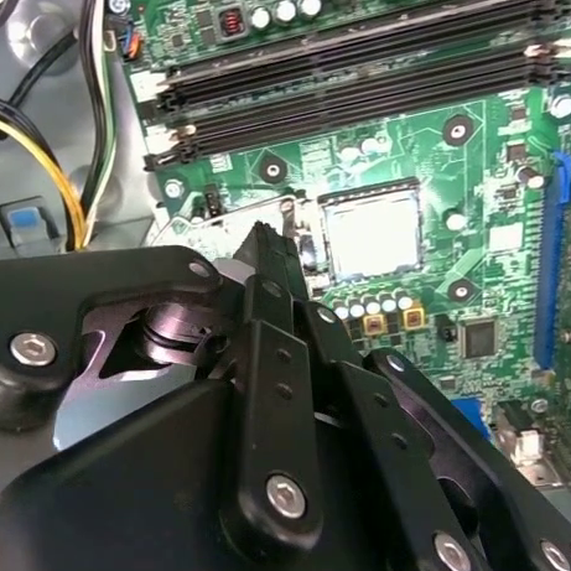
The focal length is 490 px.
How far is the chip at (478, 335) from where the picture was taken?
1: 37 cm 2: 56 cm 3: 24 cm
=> 3
